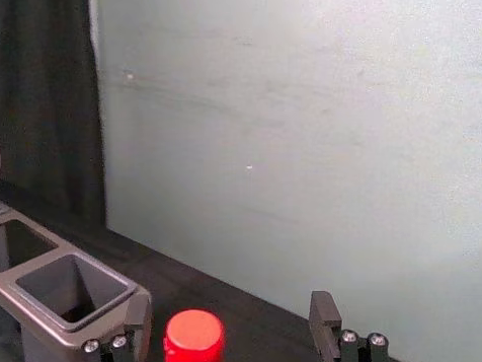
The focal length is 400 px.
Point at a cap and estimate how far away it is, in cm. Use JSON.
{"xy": [193, 341], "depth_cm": 19.6}
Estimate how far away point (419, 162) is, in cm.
62.0
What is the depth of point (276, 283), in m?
0.836
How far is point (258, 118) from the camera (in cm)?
75.8
